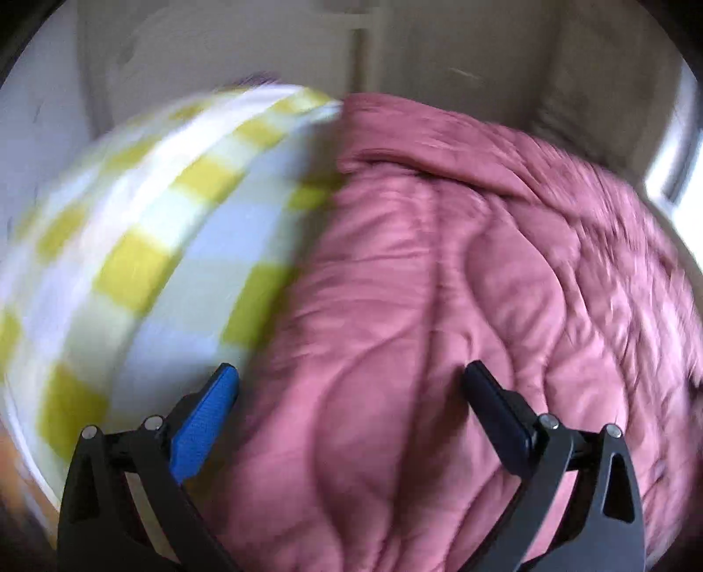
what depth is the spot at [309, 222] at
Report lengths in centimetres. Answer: 19.5 centimetres
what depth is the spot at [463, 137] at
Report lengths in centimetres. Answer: 21.7 centimetres
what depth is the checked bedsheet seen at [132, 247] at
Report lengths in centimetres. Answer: 15.0 centimetres
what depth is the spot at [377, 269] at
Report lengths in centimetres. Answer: 13.8 centimetres
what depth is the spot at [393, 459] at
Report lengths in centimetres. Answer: 8.9 centimetres
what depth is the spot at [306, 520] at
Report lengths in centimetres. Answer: 6.9 centimetres
